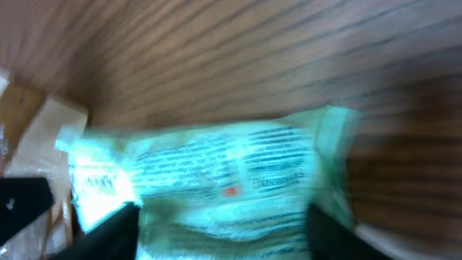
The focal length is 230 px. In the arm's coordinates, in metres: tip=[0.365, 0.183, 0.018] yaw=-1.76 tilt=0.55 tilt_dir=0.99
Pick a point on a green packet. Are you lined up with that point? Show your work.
Green packet: pixel (224, 181)
Spot straight below the gripper: (234, 208)
Error right in the image ≈ -0.006 m
Error up in the image ≈ 0.011 m
Image right, in the arm's axes = (cos(yaw), sin(yaw)) = (cos(-1.76), sin(-1.76)) = (-0.188, -0.982)
Image up, in the arm's axes = (-sin(yaw), cos(yaw)) = (0.982, -0.188)
Move = error right × image right + error up × image up = -0.006 × (-0.188, -0.982) + 0.011 × (0.982, -0.188) = (0.012, 0.004) m
Goal = tip + move = (0.365, 0.183) + (0.012, 0.004) = (0.377, 0.187) m
Distance to move = √(0.012² + 0.004²) = 0.013 m
Lined up (within 0.02 m)? 0.013 < 0.02, so yes
